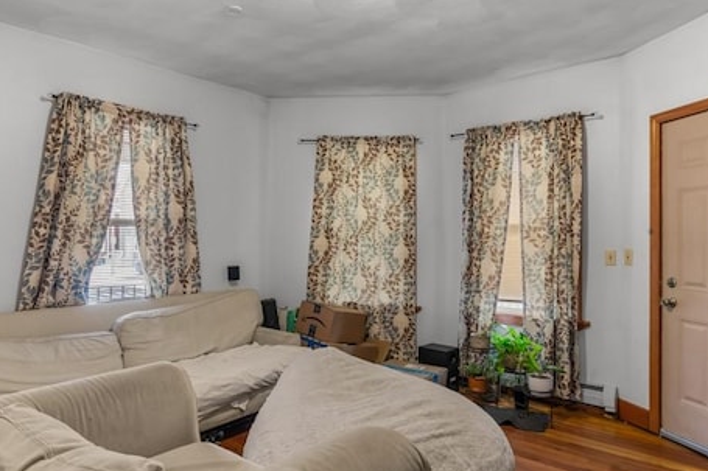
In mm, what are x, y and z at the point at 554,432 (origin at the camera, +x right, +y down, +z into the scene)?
(1350, 1340, 3175)

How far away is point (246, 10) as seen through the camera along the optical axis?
2753mm

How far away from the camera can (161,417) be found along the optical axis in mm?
1869

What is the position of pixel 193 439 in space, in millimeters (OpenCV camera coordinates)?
(-709, 900, 1994)

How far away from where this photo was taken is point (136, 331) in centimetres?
297

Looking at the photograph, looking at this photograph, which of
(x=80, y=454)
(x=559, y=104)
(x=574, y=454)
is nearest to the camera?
(x=80, y=454)

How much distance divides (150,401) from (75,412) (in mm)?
296

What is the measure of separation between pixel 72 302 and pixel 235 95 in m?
2.24

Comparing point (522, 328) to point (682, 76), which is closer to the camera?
point (682, 76)

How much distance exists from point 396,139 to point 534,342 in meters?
2.12

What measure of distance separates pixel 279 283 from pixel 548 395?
2500 mm

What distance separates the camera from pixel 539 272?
12.7 feet

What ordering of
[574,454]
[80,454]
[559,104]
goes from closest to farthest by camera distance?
1. [80,454]
2. [574,454]
3. [559,104]

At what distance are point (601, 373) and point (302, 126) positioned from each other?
3293 millimetres

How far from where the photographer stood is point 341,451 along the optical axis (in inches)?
46.2

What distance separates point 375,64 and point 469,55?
690 mm

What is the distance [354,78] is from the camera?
397 centimetres

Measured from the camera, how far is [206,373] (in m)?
2.85

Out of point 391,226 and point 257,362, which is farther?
point 391,226

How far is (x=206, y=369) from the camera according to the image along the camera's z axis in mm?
2946

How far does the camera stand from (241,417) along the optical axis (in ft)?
9.75

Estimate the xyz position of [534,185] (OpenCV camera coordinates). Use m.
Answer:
(1.46, -0.40, 3.90)

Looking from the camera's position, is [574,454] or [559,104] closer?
[574,454]
